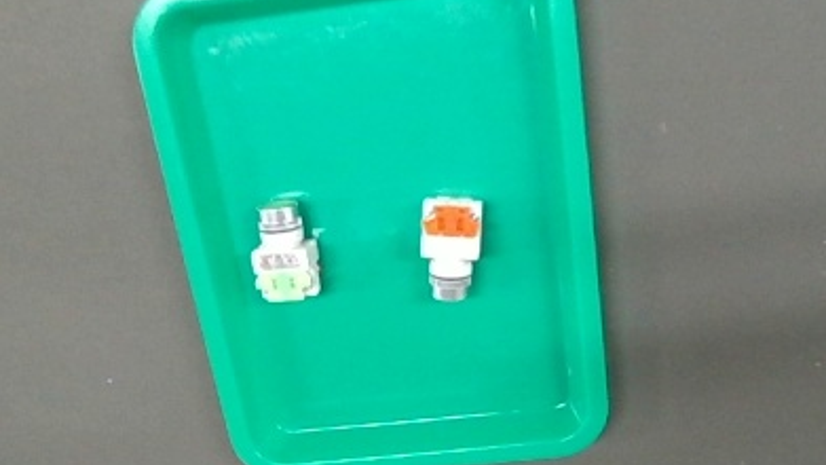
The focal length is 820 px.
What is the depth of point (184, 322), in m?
0.576
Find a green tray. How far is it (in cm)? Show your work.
Pixel: (355, 87)
Endpoints: (181, 240), (588, 189)
Size in pixels = √((588 - 181)² + (240 - 189)²) = 410 px
Real size ≈ 26.2 cm
Distance = focal length · real size / size in pixels = 820 · 26.2 / 410 = 52.4 cm
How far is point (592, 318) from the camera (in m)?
0.535
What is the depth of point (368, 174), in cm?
53.4
